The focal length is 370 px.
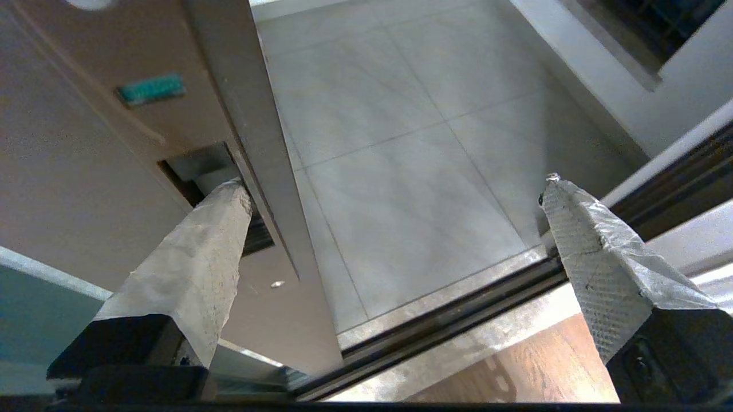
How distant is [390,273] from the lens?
1.182 meters

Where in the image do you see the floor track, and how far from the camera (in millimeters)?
(458, 320), 1230 millimeters

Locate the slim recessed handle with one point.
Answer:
(189, 166)

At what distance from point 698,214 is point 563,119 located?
0.879 m

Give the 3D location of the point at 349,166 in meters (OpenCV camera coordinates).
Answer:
(-0.068, -0.163, 1.346)

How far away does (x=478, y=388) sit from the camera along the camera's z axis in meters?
1.105

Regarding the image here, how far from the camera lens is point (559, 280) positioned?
49.14 inches

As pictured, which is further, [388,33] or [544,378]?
[388,33]

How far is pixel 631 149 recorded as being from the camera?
1468mm

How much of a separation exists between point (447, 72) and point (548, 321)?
41.25 inches

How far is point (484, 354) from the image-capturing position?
1.152 m

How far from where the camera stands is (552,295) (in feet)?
4.054

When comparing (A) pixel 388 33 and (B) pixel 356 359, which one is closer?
(B) pixel 356 359

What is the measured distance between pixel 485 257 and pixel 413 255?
0.855ft

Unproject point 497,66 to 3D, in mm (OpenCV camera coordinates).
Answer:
(557, -628, 1607)

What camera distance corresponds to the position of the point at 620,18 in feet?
4.637

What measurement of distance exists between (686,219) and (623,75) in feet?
2.858

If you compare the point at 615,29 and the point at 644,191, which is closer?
the point at 644,191

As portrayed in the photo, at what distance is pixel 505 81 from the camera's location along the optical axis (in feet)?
5.182
